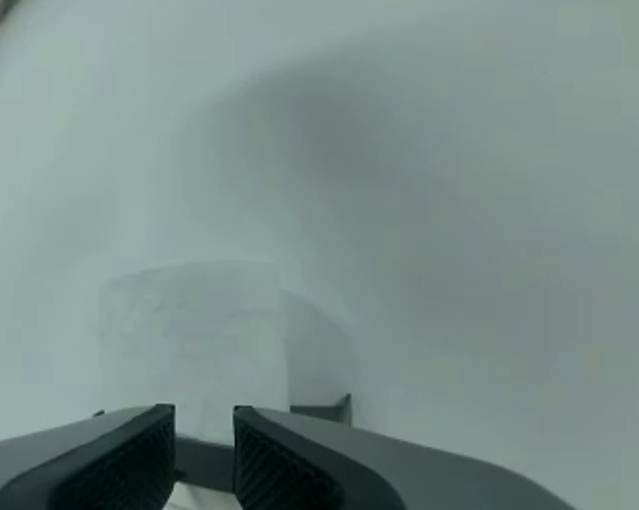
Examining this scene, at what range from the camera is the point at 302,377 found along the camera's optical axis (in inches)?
8.65

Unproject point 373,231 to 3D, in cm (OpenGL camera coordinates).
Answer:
(4.0, 1.7, -22.6)

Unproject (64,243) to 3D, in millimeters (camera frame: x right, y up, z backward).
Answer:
(-320, 16, -285)

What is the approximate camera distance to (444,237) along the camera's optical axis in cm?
21.7

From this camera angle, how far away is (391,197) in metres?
0.227

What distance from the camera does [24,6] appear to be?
1.633 ft

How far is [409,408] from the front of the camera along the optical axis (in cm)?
20.5

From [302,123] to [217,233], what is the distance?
12.0 centimetres

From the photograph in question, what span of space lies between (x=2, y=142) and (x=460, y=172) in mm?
786

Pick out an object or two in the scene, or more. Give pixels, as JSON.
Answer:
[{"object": "roll", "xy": [190, 325]}]

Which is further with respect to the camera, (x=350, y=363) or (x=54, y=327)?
(x=54, y=327)

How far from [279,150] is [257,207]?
53 mm

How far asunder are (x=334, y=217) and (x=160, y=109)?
0.232 metres

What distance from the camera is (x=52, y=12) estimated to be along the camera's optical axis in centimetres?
41.0

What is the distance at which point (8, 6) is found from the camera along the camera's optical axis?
1.868 feet

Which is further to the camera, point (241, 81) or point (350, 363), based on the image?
point (241, 81)

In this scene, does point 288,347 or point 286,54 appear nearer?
point 288,347

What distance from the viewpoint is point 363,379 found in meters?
0.213
